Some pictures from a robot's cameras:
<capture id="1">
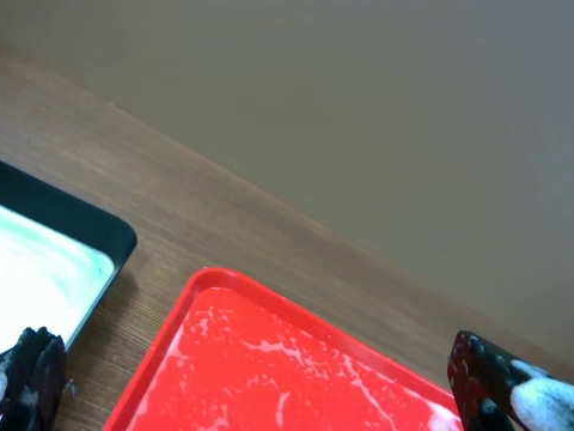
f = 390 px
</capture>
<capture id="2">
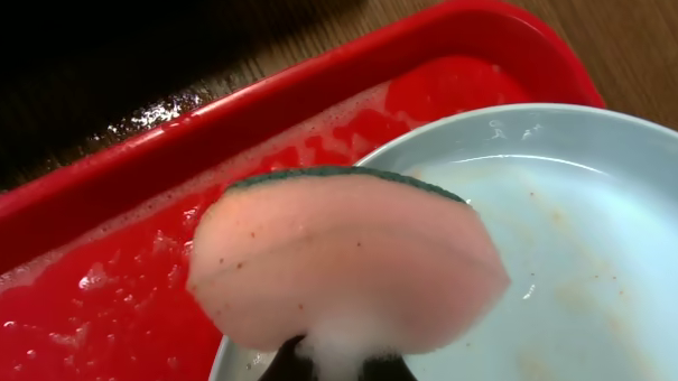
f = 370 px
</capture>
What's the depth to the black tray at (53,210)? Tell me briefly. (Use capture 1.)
Looks like 304 millimetres.
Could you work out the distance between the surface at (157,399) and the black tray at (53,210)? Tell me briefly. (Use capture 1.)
Just about 174 millimetres.
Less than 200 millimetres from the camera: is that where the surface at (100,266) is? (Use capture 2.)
Yes
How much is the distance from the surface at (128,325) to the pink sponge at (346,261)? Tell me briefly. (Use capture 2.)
Estimated: 66 millimetres.
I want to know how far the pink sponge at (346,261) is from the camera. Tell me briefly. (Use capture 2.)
Close to 67 millimetres.
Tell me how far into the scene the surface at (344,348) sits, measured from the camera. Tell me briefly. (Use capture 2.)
Roughly 68 millimetres.
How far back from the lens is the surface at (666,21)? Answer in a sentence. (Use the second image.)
It's about 190 millimetres away.
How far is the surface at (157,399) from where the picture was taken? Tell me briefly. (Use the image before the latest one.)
Approximately 250 millimetres.
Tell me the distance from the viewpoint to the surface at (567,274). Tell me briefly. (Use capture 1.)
Close to 660 millimetres.
